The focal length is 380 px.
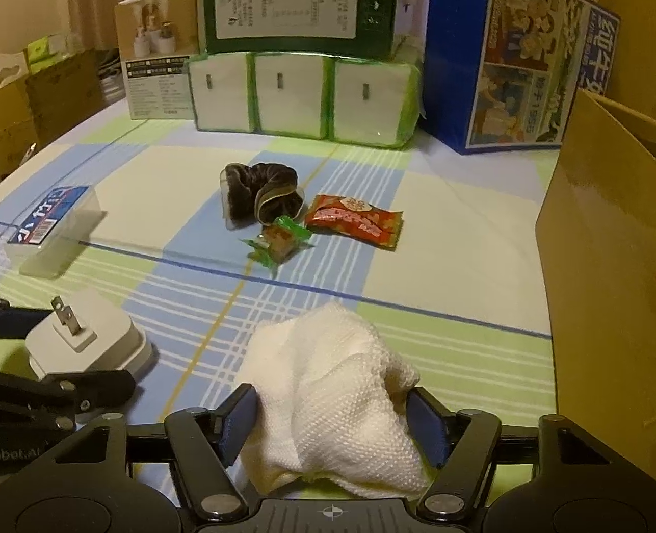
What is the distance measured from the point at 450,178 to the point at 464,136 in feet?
0.230

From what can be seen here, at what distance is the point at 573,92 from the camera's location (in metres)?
0.386

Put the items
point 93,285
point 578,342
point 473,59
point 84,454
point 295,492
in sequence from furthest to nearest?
point 473,59
point 93,285
point 578,342
point 295,492
point 84,454

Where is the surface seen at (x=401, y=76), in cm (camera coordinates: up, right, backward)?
(18.5, 7.0, -33.4)

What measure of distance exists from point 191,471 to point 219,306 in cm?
16.5

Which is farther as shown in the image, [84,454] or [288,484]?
[288,484]

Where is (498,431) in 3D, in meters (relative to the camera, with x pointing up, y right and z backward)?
(-0.039, 0.041, -0.079)

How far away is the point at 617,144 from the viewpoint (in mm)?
145

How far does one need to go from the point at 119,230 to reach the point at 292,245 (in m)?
0.152

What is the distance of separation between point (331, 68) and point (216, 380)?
0.309 m

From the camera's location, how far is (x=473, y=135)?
0.378 metres

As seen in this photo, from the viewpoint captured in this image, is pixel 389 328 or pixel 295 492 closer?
pixel 295 492

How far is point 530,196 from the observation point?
1.103 feet

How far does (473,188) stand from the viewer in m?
0.336

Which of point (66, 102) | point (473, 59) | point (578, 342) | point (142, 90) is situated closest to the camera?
point (578, 342)

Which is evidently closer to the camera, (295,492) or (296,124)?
(295,492)

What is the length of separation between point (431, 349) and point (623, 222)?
12.2 cm

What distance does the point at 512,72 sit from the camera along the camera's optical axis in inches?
13.39

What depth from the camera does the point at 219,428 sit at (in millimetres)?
95

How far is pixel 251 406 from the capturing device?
11.8 cm

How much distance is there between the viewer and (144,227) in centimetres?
28.3

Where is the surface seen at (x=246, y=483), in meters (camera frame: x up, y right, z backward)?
(-0.084, -0.032, -0.129)

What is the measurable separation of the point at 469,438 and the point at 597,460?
0.032 meters
